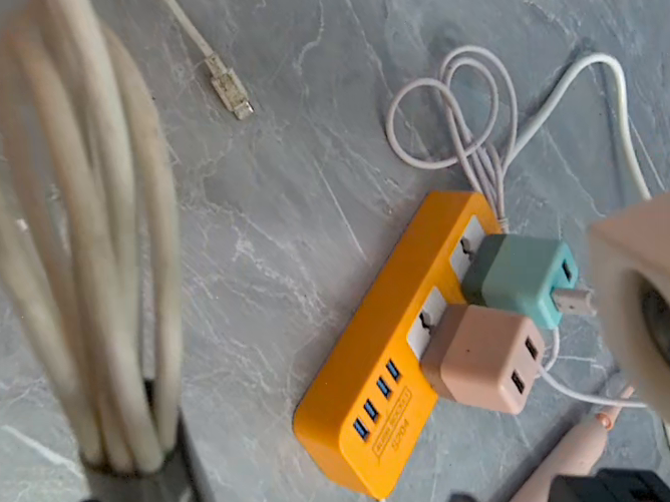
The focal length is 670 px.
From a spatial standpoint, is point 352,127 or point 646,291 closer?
point 646,291

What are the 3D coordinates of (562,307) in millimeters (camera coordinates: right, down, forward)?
(110, 23, 350)

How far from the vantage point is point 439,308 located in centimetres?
36.2

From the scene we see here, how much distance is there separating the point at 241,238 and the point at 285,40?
0.308ft

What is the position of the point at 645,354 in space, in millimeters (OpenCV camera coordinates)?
(49, 14, 115)

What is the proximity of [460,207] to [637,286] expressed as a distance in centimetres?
27.1

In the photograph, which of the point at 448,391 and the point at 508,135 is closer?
the point at 448,391

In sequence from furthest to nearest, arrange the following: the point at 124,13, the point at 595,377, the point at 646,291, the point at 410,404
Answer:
the point at 595,377
the point at 410,404
the point at 124,13
the point at 646,291

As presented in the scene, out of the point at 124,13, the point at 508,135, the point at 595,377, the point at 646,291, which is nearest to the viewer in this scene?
the point at 646,291

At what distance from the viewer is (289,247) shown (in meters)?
0.327

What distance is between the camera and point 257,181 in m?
0.312

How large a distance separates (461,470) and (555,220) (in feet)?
0.597

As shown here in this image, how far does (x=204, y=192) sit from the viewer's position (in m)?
0.292

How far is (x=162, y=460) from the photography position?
9.7 centimetres

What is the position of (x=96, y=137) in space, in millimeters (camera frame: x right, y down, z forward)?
(-31, -14, 83)

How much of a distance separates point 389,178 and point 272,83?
9.3cm

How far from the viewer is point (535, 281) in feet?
1.154

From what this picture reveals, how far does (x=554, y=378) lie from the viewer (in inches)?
20.07

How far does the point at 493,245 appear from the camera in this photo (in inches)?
14.93

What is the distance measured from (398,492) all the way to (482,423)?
8.3cm

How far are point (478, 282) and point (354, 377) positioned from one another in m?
0.087

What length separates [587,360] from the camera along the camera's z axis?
1.784ft

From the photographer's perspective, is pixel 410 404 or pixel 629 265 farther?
pixel 410 404
